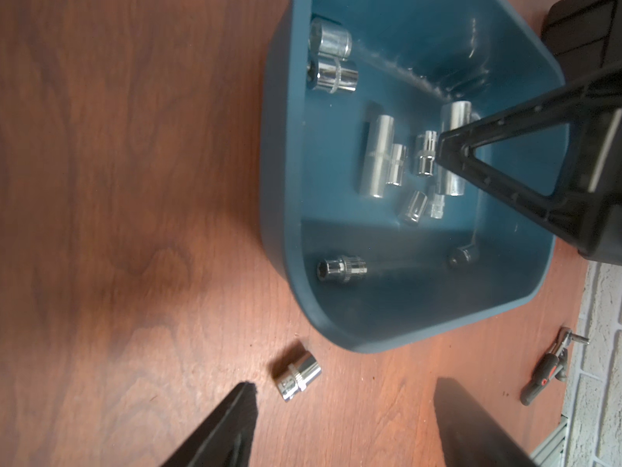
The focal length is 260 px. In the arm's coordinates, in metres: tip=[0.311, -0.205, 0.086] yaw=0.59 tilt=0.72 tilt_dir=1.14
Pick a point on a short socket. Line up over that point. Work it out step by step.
Short socket: pixel (300, 373)
Where the gripper would land: (275, 317)
Gap right in the image ≈ 0.009 m
Gap up in the image ≈ -0.030 m
Image right, in the arm's axes = (cos(yaw), sin(yaw)) = (cos(0.59), sin(0.59)) = (0.831, 0.556)
Image up, in the arm's axes = (-sin(yaw), cos(yaw)) = (-0.556, 0.831)
Move = gap right * image right + gap up * image up = 0.009 * (0.831, 0.556) + (-0.030) * (-0.556, 0.831) = (0.024, -0.020) m
Goal = tip + move = (0.311, -0.205) + (0.024, -0.020) = (0.335, -0.225) m
Length of the move = sqrt(0.024^2 + (-0.020)^2) = 0.031 m
Lined up before moving (within 0.02 m)? 0.031 >= 0.02, so no
